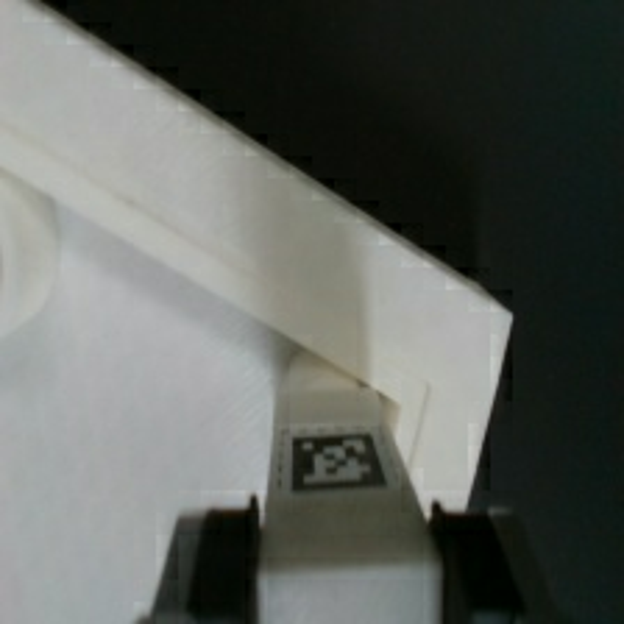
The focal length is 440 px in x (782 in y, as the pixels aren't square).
Operator: Is the surface at 51,310 more in the foreground than the surface at 318,188? Yes or no?
Robot: No
Operator: Is the surface at 335,285 more in the foreground than the surface at 572,243? Yes or no?
Robot: Yes
Operator: Is the surface at 444,491 more in the foreground than the surface at 15,547? Yes or no?
Robot: Yes
Operator: Depth to the surface at 121,458, please. Give it in inches. Just the number.
Robot: 6.5
